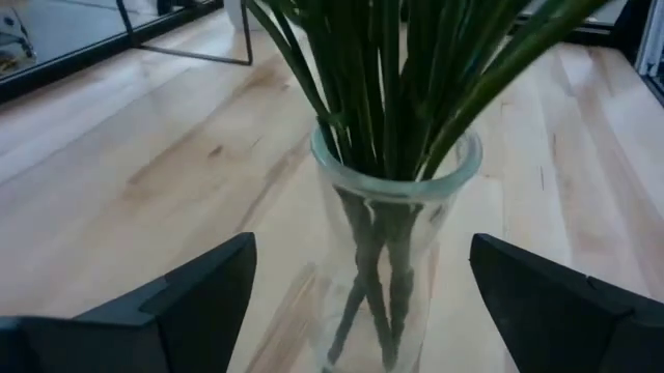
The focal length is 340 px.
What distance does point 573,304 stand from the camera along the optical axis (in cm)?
6.7

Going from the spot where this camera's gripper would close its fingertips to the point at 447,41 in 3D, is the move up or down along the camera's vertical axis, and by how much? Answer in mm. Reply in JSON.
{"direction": "up", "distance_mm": 57}

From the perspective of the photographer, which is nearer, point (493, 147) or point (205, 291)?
point (205, 291)

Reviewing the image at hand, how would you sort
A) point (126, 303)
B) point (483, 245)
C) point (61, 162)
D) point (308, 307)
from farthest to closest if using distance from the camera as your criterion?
point (61, 162)
point (308, 307)
point (483, 245)
point (126, 303)

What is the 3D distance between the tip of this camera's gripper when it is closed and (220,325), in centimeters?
5.0

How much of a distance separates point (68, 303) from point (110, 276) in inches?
1.00

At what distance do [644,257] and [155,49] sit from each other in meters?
0.66

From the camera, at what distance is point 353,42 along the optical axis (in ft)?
0.29

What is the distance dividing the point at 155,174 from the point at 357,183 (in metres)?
0.26

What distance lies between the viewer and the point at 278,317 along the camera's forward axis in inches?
8.35

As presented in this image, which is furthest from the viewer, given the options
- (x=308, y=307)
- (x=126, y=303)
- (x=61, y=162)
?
(x=61, y=162)

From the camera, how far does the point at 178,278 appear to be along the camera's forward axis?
7.3 cm

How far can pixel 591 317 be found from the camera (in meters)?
0.06

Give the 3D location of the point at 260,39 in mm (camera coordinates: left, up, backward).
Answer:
(134, 273, -606)

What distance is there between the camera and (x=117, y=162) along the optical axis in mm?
313

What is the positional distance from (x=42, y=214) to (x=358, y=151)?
0.912ft

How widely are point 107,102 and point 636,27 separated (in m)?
0.86

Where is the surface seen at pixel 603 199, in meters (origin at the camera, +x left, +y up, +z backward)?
(-0.271, -0.009, -0.335)

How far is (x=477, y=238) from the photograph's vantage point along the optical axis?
0.10m

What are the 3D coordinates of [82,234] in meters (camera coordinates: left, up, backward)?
(0.187, -0.033, -0.246)

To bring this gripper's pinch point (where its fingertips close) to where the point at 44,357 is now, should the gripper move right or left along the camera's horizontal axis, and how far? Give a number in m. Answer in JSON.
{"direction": "left", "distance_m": 0.042}

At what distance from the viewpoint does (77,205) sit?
26.7 centimetres

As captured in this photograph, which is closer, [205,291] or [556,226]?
[205,291]

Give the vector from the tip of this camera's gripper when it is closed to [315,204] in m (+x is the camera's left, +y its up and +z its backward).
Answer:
(0.027, 0.006, -0.185)

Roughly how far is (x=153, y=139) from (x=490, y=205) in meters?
0.34

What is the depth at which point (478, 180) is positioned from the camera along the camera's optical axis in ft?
1.12

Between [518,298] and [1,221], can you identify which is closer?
[518,298]
